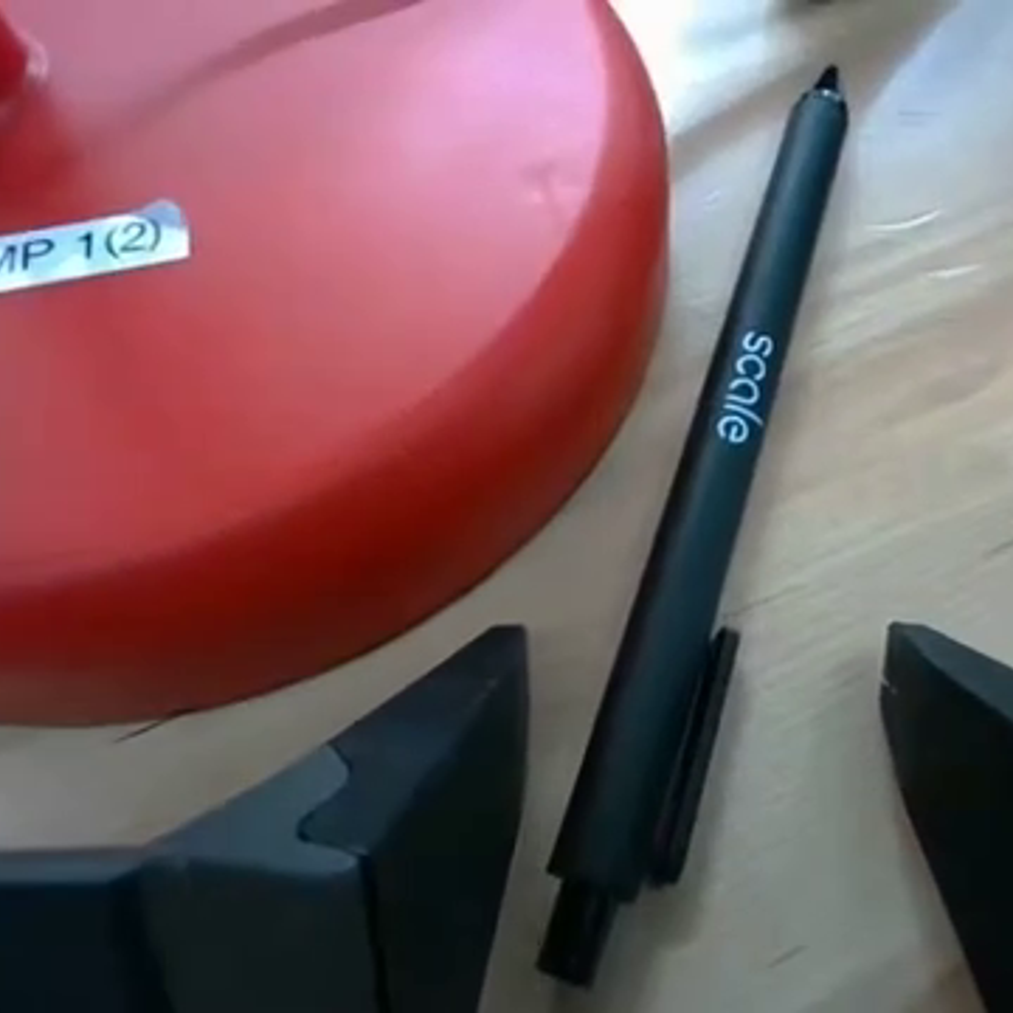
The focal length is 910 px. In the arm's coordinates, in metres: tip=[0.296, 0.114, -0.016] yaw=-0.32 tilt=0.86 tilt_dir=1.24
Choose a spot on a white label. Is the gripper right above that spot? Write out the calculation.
White label: pixel (133, 240)
Where the gripper would land: (721, 673)
Gap right in the picture ~ -0.069 m
Gap up in the picture ~ 0.043 m
Picture right, in the arm's axes = (cos(yaw), sin(yaw)) = (cos(-0.32), sin(-0.32)) = (0.949, -0.315)
Picture up, in the arm's axes = (-sin(yaw), cos(yaw)) = (0.315, 0.949)
Move = gap right * picture right + gap up * picture up = -0.069 * (0.949, -0.315) + 0.043 * (0.315, 0.949) = (-0.052, 0.063) m
Target = tip + move = (0.296, 0.114) + (-0.052, 0.063) = (0.244, 0.177) m
Length of the move = sqrt((-0.052)**2 + 0.063**2) = 0.082 m
Lined up (within 0.02 m)? 0.082 >= 0.02, so no
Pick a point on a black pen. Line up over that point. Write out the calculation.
Black pen: pixel (634, 806)
Where the gripper would land: (721, 673)
Gap right in the picture ~ -0.010 m
Gap up in the picture ~ -0.016 m
Picture right, in the arm's axes = (cos(yaw), sin(yaw)) = (cos(-0.32), sin(-0.32)) = (0.949, -0.315)
Picture up, in the arm's axes = (-sin(yaw), cos(yaw)) = (0.315, 0.949)
Move = gap right * picture right + gap up * picture up = -0.010 * (0.949, -0.315) + (-0.016) * (0.315, 0.949) = (-0.015, -0.012) m
Target = tip + move = (0.296, 0.114) + (-0.015, -0.012) = (0.281, 0.102) m
Length of the move = sqrt((-0.015)**2 + (-0.012)**2) = 0.019 m
Already lined up (within 0.02 m)? 0.019 < 0.02, so yes
